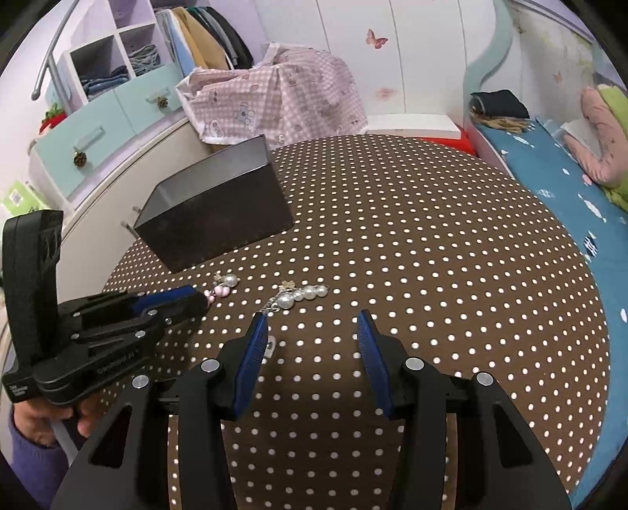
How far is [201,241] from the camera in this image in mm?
209

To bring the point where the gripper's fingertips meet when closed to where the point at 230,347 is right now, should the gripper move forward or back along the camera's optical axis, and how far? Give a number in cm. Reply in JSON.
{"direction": "back", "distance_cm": 4.2}

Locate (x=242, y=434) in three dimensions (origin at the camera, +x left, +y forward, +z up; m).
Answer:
(0.040, 0.116, -0.104)

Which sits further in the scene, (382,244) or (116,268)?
(116,268)

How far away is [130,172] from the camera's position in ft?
1.980

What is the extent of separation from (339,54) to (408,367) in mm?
1550

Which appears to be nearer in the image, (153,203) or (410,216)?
(410,216)

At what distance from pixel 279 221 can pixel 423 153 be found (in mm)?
201

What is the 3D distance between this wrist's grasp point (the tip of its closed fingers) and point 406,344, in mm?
58

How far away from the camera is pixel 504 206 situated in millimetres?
174

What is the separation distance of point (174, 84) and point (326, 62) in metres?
0.704

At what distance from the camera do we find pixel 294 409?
12.1 cm

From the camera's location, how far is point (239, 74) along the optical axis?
2.748ft

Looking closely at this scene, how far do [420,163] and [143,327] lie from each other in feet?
1.006

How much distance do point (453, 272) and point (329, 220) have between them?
0.117m

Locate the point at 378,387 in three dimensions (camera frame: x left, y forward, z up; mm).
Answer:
(-25, 76, -45)

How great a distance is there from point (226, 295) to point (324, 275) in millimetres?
81

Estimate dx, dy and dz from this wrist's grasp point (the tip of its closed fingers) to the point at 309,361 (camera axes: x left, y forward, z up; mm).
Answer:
(1, 10, -24)

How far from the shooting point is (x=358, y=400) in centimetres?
11.6

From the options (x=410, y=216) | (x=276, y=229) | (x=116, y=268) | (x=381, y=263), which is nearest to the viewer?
(x=381, y=263)

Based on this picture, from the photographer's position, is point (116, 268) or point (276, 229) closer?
point (276, 229)

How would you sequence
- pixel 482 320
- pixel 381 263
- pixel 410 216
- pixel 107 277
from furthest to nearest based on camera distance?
pixel 107 277 > pixel 410 216 > pixel 381 263 > pixel 482 320

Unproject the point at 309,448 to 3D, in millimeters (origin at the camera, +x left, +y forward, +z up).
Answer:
(0, 104, -102)

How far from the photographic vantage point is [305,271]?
18.8 cm

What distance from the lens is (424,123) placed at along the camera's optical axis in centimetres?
105.1

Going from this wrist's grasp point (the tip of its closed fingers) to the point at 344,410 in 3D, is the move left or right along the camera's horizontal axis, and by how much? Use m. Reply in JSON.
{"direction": "right", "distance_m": 0.018}

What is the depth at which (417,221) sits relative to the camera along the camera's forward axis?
0.624ft
